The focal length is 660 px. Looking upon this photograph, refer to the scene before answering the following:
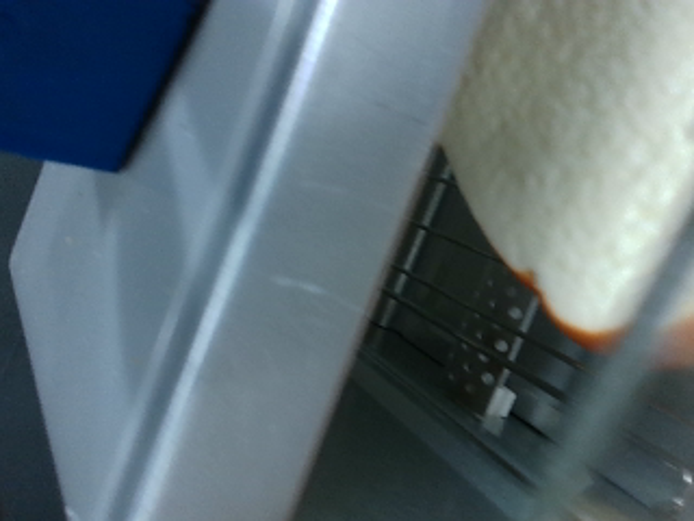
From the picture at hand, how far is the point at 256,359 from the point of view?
0.10 metres

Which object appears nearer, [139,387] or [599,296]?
[139,387]

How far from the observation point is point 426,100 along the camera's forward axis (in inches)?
4.03

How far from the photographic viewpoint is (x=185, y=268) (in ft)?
0.36

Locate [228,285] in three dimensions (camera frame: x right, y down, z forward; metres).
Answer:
(-0.020, 0.004, 0.100)

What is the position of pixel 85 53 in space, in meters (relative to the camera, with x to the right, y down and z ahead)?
(-0.054, -0.041, 0.132)

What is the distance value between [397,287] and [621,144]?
0.19m

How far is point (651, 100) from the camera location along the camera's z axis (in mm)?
154

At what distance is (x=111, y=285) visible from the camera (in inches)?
5.47

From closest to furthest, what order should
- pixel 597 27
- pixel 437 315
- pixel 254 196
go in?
pixel 254 196
pixel 597 27
pixel 437 315

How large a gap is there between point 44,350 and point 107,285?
4.4 centimetres

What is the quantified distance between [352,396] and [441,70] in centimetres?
12.7

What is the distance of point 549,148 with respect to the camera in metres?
0.17

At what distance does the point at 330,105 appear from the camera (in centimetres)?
9.9

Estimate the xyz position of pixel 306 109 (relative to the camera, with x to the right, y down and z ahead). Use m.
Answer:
(-0.008, -0.022, 0.098)

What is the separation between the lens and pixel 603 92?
0.544 feet

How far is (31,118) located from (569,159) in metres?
0.12

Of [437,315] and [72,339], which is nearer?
[72,339]

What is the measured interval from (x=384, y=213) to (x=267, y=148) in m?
0.02

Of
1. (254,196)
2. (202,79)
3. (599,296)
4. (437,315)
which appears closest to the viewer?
(254,196)

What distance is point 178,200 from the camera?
0.12 meters

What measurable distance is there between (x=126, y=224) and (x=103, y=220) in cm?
2.0
